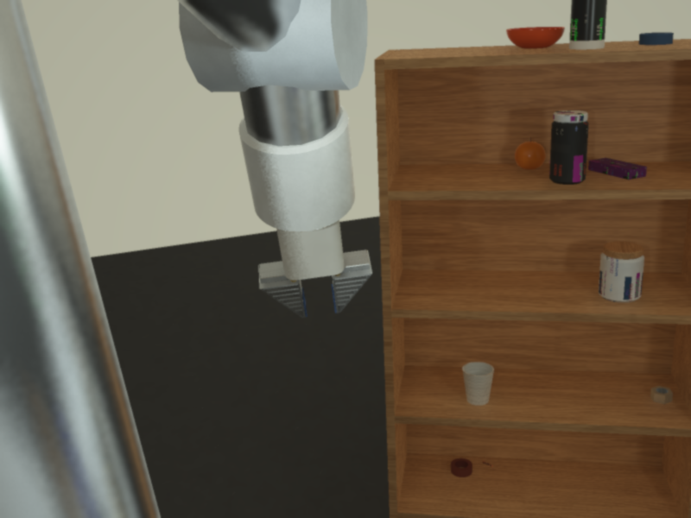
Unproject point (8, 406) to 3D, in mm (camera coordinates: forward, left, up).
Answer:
(253, 111, -49)

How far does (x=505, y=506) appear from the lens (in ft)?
5.638

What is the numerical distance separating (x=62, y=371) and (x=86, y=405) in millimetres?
18

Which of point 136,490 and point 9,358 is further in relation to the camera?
point 136,490

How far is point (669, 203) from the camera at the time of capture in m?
1.628

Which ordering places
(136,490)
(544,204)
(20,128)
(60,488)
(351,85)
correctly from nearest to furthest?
(20,128), (60,488), (136,490), (351,85), (544,204)

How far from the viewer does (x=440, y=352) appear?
1.829 m

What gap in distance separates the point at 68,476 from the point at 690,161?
5.174 feet

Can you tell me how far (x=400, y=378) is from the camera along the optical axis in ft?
5.745

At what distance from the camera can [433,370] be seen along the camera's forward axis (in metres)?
1.821

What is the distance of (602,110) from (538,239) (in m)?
0.305

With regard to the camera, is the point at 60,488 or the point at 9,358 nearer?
the point at 9,358

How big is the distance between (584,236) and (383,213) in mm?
490

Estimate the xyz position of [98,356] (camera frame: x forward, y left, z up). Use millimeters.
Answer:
(273, 88, -35)

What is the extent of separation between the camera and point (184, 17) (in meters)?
0.440

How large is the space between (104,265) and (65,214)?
166.03 inches

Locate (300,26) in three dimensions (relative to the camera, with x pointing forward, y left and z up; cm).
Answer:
(42.3, 2.5, 12.9)

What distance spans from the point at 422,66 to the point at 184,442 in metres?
1.622

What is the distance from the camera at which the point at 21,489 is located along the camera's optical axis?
26.8cm

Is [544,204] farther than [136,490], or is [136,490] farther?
[544,204]

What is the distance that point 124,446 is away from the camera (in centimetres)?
29.2

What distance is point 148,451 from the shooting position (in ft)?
8.119

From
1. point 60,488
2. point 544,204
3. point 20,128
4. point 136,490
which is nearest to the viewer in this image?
point 20,128
